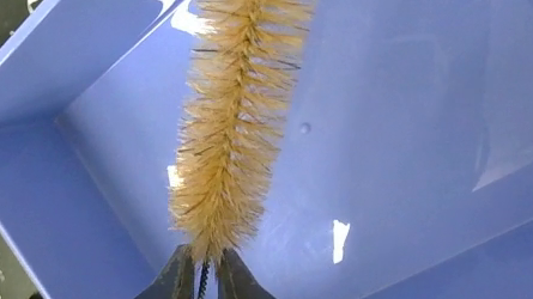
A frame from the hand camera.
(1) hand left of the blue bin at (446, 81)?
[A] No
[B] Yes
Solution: [B] Yes
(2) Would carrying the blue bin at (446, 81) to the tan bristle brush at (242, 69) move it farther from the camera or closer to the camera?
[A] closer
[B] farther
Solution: [A] closer
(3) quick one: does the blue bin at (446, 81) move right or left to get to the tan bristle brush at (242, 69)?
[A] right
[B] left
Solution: [B] left
